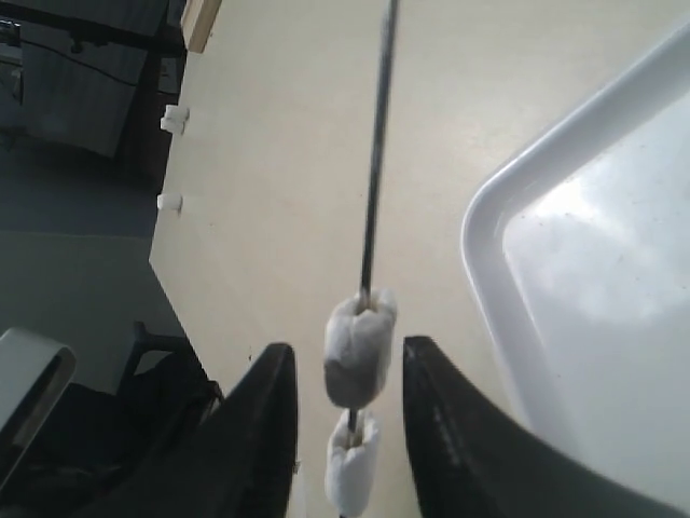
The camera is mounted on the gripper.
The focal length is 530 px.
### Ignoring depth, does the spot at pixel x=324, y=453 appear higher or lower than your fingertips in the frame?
lower

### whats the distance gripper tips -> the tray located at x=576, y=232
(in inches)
5.0

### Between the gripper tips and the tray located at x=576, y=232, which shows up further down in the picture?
the gripper tips

